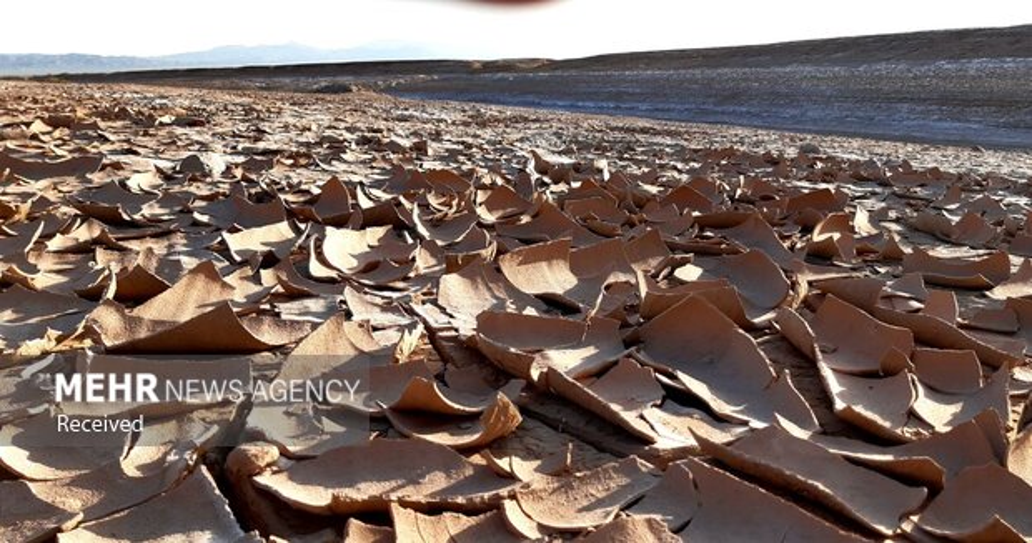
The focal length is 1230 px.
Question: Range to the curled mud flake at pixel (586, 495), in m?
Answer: 0.677 meters

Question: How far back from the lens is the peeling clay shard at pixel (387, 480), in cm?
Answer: 67.4 centimeters

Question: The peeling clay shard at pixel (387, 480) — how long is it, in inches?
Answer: 5.5 inches

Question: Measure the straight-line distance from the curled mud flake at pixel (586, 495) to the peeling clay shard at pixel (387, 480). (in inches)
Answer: 4.3 inches

